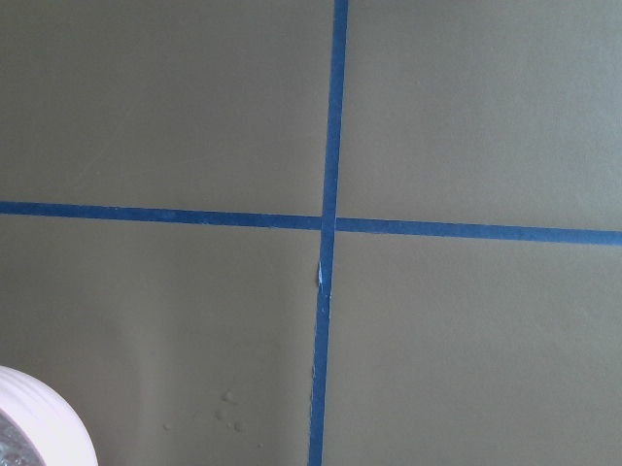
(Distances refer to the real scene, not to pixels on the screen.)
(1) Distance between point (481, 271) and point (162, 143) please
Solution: 0.255 metres.
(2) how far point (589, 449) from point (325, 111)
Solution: 0.313 metres.
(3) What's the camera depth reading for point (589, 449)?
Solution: 0.325 metres.
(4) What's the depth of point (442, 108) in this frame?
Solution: 0.327 metres.
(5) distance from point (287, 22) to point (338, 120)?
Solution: 0.082 metres.
